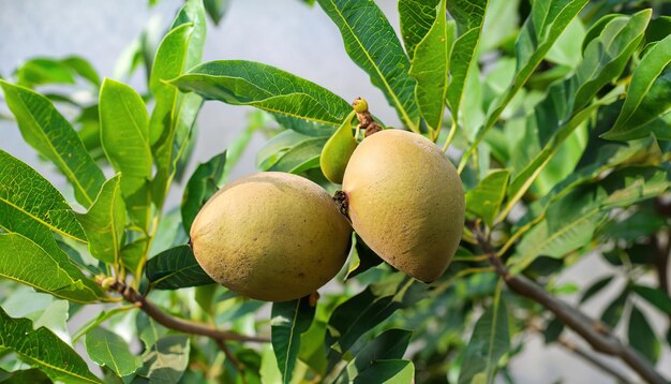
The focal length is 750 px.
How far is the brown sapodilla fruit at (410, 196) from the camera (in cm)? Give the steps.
Endpoints: (404, 130), (404, 273)
True size ≈ 8.4 cm
Size in the image = 273 - 130 = 143 px
Distance from the camera = focal length * true size / size in the image = 750 * 8.4 / 143 = 44.1 cm
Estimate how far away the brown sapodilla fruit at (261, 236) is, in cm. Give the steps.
Endpoints: (189, 236), (351, 236)
True size ≈ 9.9 cm
Size in the image = 351 - 189 = 162 px
Distance from the camera = focal length * true size / size in the image = 750 * 9.9 / 162 = 45.8 cm
